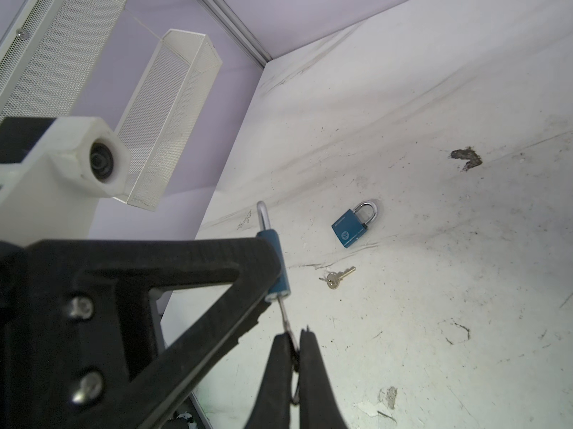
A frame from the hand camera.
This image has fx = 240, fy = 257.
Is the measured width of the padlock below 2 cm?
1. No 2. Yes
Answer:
1.
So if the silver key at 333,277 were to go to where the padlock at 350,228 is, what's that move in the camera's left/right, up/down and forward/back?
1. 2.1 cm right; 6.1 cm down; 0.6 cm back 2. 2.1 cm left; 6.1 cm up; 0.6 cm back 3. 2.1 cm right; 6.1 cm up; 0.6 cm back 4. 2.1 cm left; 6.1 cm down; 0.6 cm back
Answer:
3.
